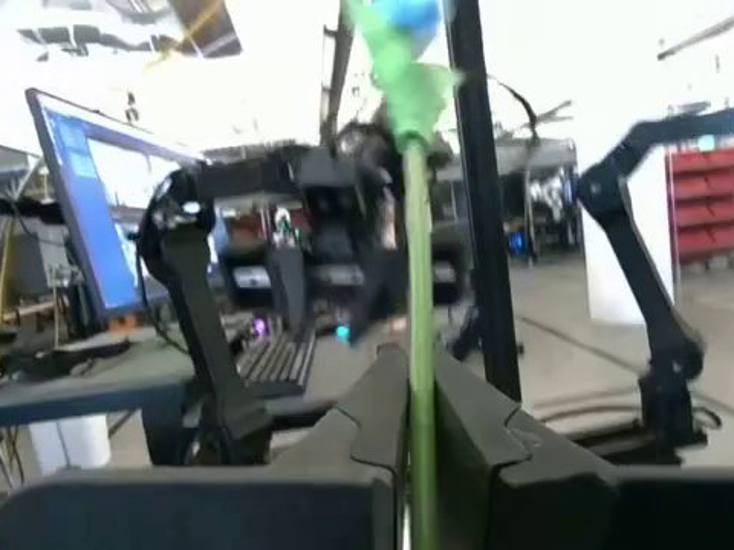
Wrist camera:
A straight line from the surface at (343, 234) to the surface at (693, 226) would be 566cm long.
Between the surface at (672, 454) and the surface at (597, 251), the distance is 391cm.
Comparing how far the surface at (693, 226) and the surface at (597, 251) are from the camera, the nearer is the surface at (597, 251).
